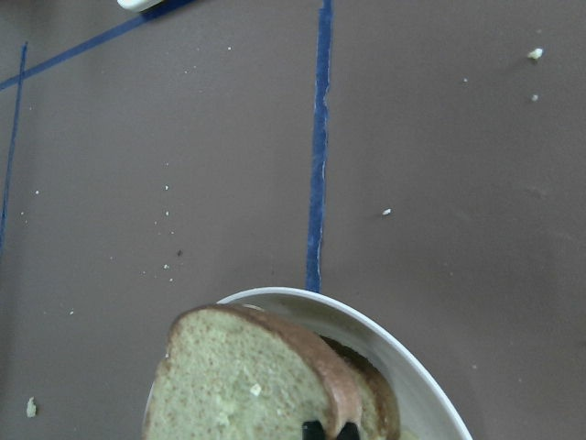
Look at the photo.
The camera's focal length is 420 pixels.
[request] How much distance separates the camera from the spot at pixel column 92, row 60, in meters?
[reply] 0.397 m
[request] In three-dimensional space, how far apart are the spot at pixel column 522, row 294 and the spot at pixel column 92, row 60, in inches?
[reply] 15.8 in
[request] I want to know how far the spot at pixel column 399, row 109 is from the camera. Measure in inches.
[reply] 8.6 in
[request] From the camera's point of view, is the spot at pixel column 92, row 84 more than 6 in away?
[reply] yes
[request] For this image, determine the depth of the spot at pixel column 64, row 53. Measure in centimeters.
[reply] 43.0 cm
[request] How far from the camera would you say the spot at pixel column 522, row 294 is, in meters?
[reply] 0.178 m
